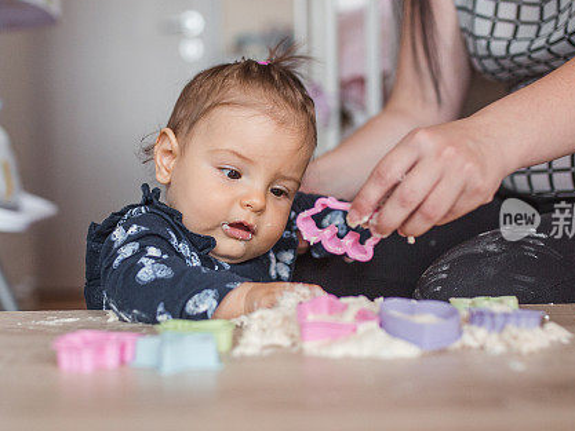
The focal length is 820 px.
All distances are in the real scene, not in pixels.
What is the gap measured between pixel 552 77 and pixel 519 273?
0.81 ft

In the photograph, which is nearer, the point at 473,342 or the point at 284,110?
the point at 473,342

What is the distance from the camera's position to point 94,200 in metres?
3.70

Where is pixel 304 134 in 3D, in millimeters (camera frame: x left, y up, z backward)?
(-19, 97, -980)

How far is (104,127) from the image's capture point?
3657mm

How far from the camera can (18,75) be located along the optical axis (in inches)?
128

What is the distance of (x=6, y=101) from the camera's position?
3047 millimetres

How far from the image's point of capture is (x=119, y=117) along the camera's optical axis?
12.0 feet

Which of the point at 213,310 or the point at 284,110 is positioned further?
the point at 284,110

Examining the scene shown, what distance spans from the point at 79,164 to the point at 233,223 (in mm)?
2845

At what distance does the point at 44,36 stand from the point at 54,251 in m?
0.95

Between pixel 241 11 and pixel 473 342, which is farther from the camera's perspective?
pixel 241 11

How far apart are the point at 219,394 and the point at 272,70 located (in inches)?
24.0

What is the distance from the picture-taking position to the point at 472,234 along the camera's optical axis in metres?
1.13

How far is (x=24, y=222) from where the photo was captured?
159 cm

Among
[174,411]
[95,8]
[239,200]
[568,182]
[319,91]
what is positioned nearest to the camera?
[174,411]

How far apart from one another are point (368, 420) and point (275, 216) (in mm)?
564

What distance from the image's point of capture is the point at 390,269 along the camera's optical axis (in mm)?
1075

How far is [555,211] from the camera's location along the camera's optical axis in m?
1.04

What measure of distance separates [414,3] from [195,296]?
738 millimetres

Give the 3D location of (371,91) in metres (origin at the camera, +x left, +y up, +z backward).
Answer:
(-0.22, 0.32, -2.17)

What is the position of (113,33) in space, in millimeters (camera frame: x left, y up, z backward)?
(770, 805, -3618)

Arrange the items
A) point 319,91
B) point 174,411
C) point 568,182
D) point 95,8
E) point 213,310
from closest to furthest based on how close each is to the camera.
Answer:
point 174,411 → point 213,310 → point 568,182 → point 319,91 → point 95,8
